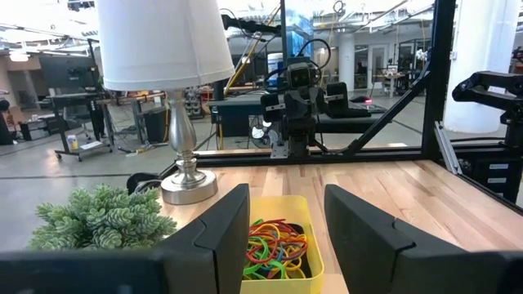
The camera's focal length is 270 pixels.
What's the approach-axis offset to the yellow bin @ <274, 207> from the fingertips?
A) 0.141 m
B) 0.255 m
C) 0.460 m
B) 0.255 m
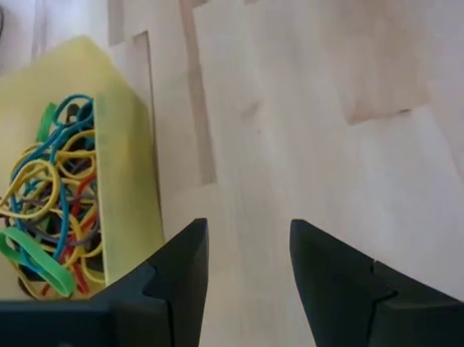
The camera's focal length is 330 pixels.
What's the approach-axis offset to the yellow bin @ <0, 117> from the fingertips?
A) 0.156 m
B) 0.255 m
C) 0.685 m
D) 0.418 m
A) 0.156 m
